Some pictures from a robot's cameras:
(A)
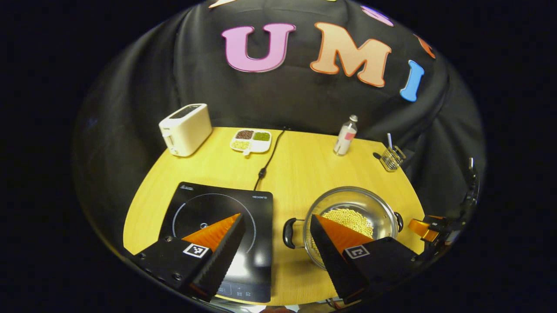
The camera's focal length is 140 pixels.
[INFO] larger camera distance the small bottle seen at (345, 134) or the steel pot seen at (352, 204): small bottle
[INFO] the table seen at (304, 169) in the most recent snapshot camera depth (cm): 47.4
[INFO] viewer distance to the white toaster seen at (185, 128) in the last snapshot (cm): 41.4
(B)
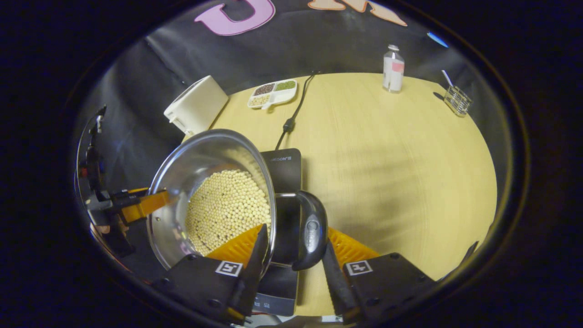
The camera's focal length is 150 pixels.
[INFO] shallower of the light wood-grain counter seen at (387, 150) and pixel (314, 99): light wood-grain counter seen at (387, 150)
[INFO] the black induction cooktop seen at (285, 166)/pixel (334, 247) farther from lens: black induction cooktop seen at (285, 166)
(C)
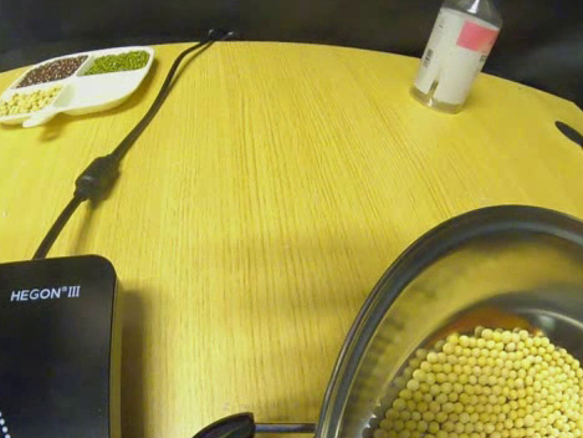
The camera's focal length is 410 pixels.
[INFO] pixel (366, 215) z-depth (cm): 26.8
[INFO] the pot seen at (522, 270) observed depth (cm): 19.4
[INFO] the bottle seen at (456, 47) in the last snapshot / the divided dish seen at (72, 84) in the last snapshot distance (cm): 36.2
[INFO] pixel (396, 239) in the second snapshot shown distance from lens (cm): 15.4
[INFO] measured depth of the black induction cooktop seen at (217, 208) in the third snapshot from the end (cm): 27.7
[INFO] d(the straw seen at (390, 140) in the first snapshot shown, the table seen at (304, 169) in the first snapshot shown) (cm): 43.8
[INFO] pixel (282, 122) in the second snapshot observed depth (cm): 33.4
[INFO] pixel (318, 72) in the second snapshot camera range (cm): 45.0
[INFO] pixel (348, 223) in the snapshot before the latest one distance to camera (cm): 19.4
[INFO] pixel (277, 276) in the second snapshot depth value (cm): 13.2
